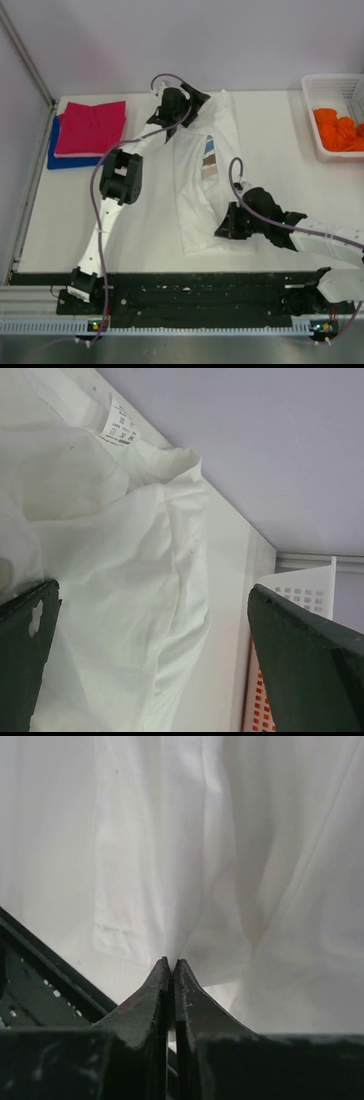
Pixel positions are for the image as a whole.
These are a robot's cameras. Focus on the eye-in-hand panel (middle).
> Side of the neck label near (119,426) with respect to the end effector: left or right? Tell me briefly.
I'm going with left.
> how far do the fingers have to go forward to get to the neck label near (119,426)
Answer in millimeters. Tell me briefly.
It's 88 mm.
